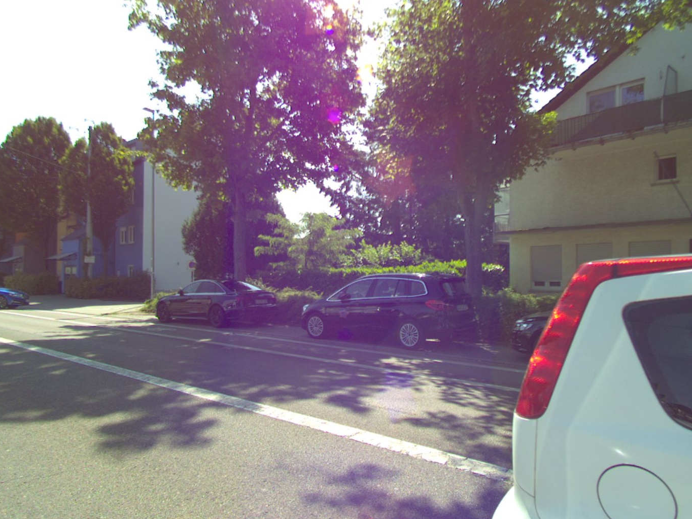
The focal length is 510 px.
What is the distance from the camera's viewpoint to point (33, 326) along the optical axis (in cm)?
1469

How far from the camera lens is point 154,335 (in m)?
13.1

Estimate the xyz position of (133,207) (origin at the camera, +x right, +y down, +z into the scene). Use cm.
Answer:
(-1493, -355, 3523)

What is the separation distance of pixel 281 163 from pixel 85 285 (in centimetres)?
1879

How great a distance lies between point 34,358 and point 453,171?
1001cm

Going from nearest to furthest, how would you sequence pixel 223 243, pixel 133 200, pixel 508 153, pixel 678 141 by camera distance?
pixel 508 153 < pixel 678 141 < pixel 223 243 < pixel 133 200

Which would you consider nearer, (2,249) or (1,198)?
(1,198)

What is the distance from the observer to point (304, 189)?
839 inches

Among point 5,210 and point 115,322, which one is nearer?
point 115,322

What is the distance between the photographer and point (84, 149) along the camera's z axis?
106ft

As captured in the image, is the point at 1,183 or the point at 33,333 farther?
the point at 1,183

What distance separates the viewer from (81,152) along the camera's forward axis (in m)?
31.8

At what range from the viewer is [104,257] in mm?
33163

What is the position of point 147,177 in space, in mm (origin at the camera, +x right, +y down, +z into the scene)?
(-13699, -5476, 34681)

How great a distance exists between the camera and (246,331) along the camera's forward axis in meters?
14.6

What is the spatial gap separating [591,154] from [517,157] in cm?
773

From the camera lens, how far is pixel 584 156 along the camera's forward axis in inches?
737

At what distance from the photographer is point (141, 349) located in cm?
1004

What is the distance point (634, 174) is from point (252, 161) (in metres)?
13.1

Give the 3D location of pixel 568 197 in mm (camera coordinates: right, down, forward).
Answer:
(8335, -2263, 19102)

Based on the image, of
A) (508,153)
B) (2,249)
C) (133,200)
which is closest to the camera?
(508,153)

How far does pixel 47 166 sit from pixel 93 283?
12.1 meters

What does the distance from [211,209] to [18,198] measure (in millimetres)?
19607
